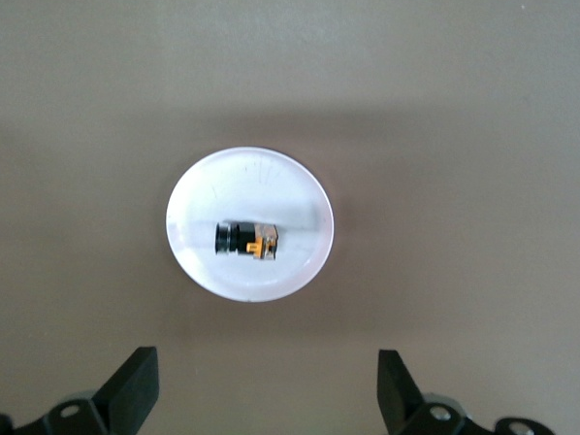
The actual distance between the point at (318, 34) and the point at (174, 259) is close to 296 mm.
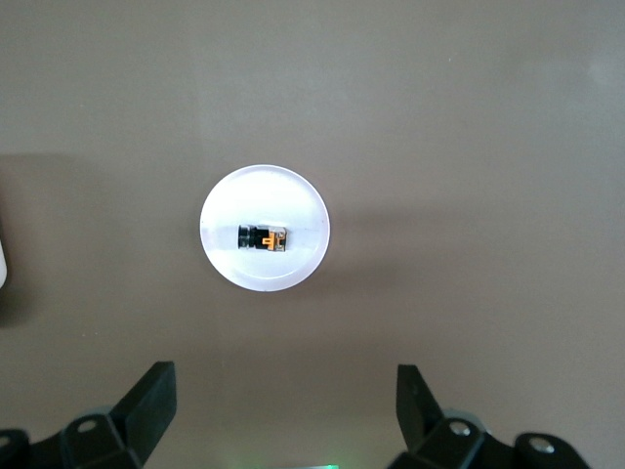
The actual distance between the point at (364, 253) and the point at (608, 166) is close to 380 mm.
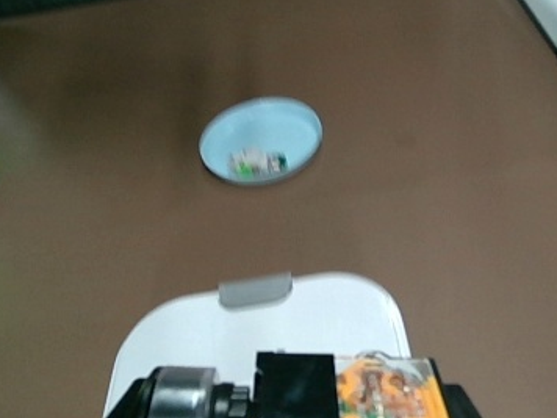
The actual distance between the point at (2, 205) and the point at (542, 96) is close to 837 mm.
